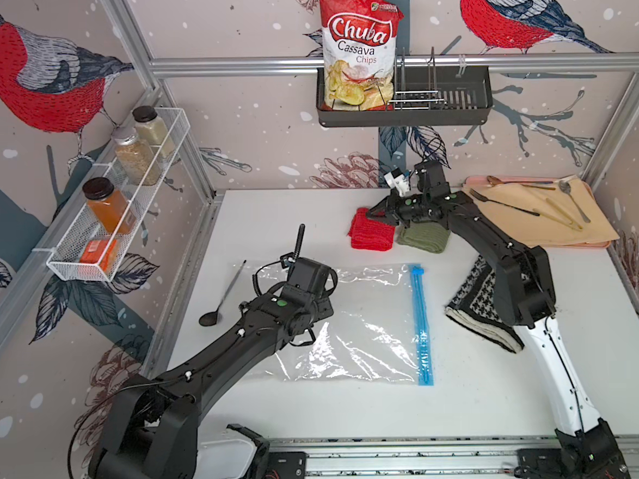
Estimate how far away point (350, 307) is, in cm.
97.9
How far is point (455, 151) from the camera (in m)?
1.210
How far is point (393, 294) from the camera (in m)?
0.989
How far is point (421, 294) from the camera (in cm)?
96.2
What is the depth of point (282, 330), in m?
0.587
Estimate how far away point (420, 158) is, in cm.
122.4
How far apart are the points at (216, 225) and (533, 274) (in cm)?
87.2
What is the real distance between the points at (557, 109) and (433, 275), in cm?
58.1
